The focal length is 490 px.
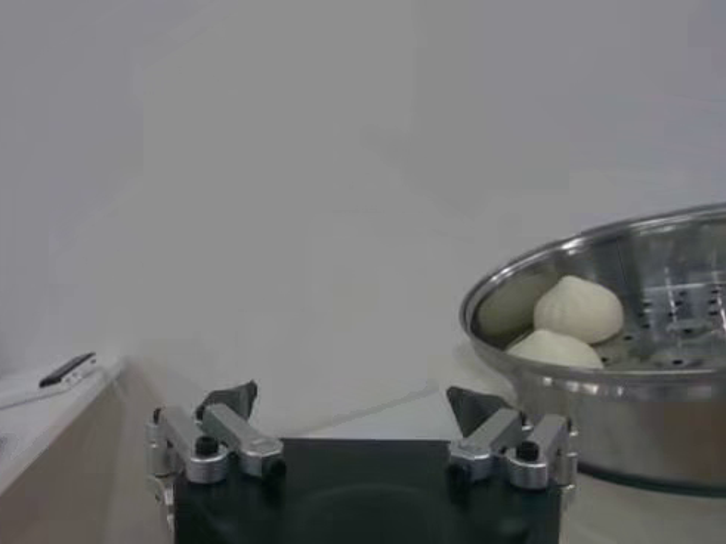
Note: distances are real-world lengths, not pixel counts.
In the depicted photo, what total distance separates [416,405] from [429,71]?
0.451 m

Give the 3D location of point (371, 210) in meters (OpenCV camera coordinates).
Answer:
(0.011, -0.082, 0.663)

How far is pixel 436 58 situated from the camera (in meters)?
0.631

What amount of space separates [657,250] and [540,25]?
1.069 ft

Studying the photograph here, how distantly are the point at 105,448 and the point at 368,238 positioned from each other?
51.1cm

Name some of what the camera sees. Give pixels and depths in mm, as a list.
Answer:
- steamer [688,389]: 247 mm

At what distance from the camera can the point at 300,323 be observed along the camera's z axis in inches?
27.03

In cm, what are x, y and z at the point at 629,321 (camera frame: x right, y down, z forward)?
(24.6, 4.6, 46.5)

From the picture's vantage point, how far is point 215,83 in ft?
2.051

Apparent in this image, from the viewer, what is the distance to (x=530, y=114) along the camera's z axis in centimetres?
64.8

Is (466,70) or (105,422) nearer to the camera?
(466,70)

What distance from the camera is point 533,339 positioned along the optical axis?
0.388 m

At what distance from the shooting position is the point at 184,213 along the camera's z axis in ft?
2.144

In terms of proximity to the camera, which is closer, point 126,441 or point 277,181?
point 277,181

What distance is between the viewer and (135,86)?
0.622 metres

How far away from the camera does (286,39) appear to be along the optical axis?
61.8 centimetres

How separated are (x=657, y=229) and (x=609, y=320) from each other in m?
0.107
